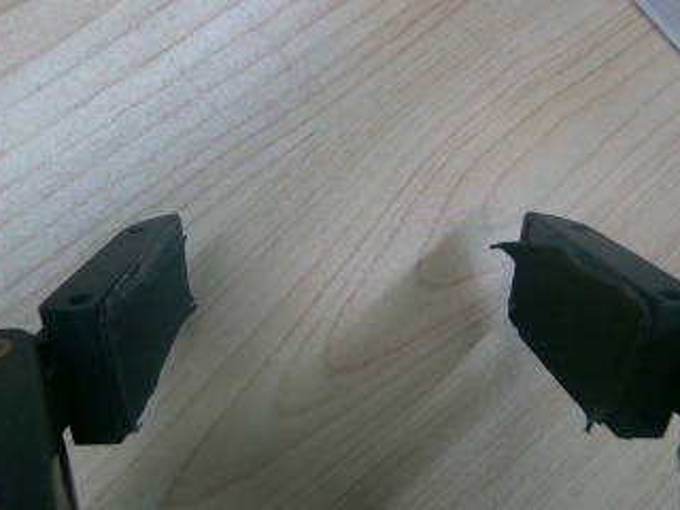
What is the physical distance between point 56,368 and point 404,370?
0.074 meters

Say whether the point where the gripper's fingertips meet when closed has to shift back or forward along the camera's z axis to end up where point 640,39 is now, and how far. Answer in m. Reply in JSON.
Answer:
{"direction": "forward", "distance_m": 0.018}

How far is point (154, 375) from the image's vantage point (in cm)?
7.9

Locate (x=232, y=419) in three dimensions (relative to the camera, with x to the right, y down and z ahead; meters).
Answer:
(-0.025, 0.038, 0.105)

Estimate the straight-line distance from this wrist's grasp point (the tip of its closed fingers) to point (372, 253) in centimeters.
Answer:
1.0

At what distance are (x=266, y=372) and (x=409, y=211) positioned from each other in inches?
2.03

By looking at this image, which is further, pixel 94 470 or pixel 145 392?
pixel 94 470

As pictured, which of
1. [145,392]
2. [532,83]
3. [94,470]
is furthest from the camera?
[532,83]

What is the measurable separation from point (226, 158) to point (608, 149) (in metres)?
0.098

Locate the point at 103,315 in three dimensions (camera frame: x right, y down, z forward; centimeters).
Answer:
(-3.3, 0.9, 6.4)

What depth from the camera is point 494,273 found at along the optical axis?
116 mm

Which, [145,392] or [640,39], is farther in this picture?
[640,39]

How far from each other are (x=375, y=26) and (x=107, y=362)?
3.91 inches

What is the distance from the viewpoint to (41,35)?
10.7 cm

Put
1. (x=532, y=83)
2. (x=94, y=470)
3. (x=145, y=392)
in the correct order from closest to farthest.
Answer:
(x=145, y=392)
(x=94, y=470)
(x=532, y=83)

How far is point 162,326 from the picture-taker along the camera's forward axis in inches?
3.20

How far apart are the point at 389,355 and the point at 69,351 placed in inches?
2.73

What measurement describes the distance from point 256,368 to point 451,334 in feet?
0.156

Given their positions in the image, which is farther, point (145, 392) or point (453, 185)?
point (453, 185)

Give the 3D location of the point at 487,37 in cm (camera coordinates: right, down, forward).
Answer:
(3.8, -5.6, 12.0)

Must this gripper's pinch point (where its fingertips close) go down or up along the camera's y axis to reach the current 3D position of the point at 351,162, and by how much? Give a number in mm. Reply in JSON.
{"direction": "up", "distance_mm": 18}

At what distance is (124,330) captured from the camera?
0.223 ft

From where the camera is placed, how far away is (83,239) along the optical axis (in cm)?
10.4

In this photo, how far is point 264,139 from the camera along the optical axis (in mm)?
111

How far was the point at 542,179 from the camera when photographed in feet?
0.391

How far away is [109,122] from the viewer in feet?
0.351

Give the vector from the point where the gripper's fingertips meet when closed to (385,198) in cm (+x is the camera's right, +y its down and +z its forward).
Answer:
(1.1, -0.9, 0.6)
